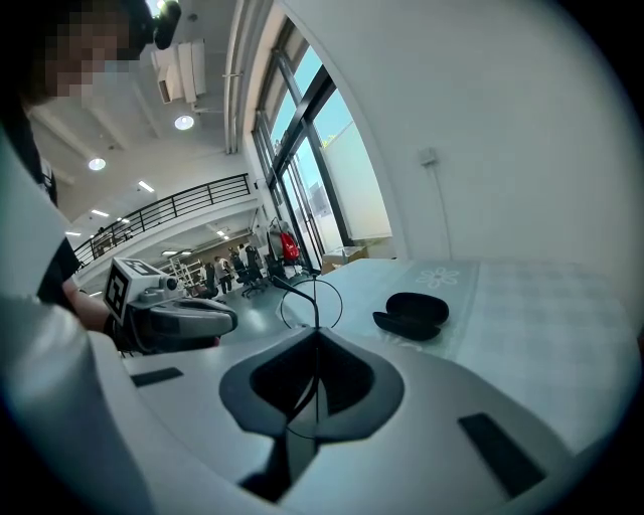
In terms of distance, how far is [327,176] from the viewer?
1.858m

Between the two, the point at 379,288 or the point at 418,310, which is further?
the point at 379,288

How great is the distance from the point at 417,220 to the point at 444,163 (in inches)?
14.63

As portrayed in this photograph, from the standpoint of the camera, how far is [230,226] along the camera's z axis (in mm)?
4545

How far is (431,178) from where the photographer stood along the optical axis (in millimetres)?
667

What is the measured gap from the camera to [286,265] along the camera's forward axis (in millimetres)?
3263

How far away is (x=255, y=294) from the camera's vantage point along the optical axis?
353.4 centimetres

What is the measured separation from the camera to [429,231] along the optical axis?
795 mm

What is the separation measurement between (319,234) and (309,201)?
0.593m

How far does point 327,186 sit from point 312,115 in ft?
3.276

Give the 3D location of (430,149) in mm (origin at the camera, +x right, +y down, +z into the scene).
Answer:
(579, -555, 598)

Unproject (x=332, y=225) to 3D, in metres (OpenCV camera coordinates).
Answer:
(0.177, -0.418, 2.178)

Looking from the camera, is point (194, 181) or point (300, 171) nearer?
point (300, 171)

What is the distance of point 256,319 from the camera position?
2305mm

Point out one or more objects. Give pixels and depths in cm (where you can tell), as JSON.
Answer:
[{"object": "glasses", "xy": [313, 303]}, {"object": "case", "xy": [413, 315], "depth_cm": 33.6}]

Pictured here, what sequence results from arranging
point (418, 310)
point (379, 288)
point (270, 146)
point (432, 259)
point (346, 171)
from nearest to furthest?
point (418, 310), point (379, 288), point (432, 259), point (346, 171), point (270, 146)

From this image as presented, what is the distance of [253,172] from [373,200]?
3887 millimetres

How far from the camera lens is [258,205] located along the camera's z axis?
4564 millimetres
